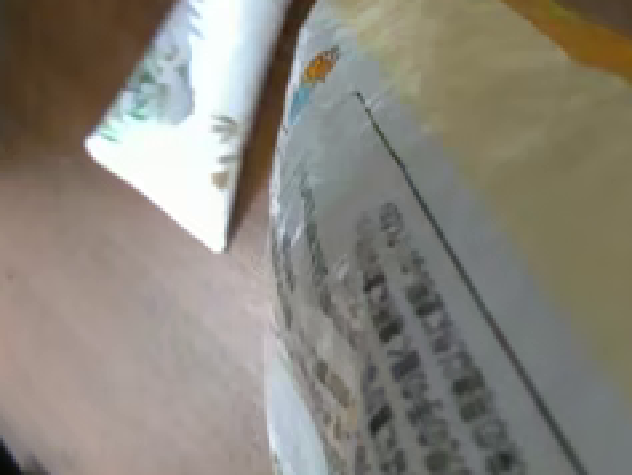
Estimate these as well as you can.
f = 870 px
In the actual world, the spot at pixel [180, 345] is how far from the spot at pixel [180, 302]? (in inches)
It comes to 0.8 in.

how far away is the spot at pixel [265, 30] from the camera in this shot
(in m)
That's 0.320 m.

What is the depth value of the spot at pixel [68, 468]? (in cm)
Roughly 52.3 cm from the viewpoint.

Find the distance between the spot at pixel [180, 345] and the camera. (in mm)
Somewhere near 418 mm.

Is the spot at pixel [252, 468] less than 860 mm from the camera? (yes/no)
Yes.

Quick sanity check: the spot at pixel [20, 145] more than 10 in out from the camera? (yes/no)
Yes.

